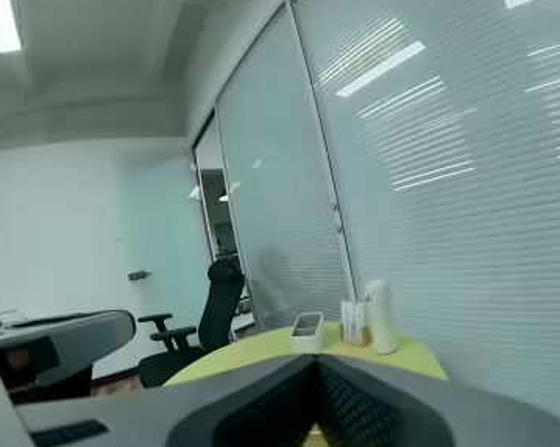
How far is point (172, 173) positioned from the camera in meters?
2.178

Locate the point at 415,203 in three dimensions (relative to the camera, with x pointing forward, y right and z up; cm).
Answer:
(61.9, 39.6, 6.5)

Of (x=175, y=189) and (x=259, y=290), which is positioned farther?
(x=175, y=189)

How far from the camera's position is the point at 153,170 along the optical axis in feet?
6.889

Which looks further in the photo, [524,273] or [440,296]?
[440,296]

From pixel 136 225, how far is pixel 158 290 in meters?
0.592

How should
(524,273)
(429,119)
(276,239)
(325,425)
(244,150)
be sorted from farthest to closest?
(244,150) > (276,239) > (429,119) > (524,273) > (325,425)

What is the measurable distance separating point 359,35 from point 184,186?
1.951m

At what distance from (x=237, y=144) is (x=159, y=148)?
45.62 inches

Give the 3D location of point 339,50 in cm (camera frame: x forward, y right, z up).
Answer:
(76.6, 20.1, 65.9)

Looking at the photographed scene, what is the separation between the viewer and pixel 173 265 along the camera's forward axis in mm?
2038

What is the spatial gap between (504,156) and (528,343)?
48.9 centimetres

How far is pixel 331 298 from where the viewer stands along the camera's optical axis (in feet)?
3.145

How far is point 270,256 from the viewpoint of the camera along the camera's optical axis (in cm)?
130.4

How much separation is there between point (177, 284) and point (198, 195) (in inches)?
33.42

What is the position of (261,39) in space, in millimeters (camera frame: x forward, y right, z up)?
(1152, -135, 1024)

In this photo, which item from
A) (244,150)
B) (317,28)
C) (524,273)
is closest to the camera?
(524,273)

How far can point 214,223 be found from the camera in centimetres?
227.9

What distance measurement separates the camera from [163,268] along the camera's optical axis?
6.521ft

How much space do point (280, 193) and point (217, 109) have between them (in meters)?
0.967

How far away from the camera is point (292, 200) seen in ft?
3.574

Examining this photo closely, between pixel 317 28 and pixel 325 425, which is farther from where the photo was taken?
pixel 317 28

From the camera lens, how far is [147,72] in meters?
2.189
